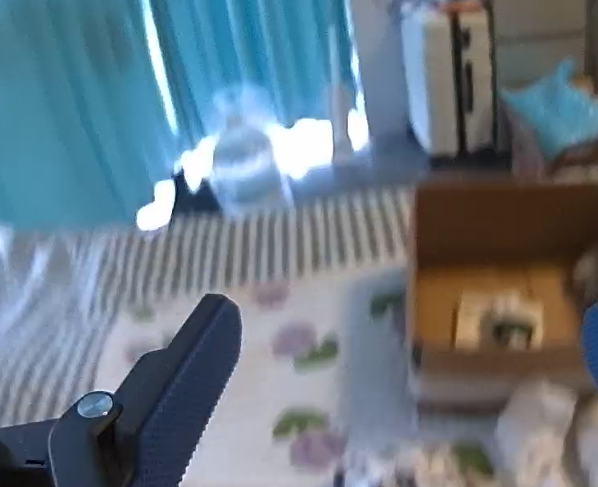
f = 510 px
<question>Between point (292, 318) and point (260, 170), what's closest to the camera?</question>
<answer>Point (292, 318), I think.</answer>
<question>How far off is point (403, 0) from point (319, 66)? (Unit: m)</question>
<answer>About 0.5 meters.</answer>
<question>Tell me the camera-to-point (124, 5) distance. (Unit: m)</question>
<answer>About 1.9 meters.</answer>
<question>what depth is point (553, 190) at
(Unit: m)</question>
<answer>Approximately 0.4 meters.</answer>
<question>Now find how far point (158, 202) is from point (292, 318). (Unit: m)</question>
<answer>About 1.7 meters apart.</answer>
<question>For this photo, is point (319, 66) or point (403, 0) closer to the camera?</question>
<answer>I'd say point (403, 0).</answer>
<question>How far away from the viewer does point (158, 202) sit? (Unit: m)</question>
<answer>Close to 2.1 meters.</answer>
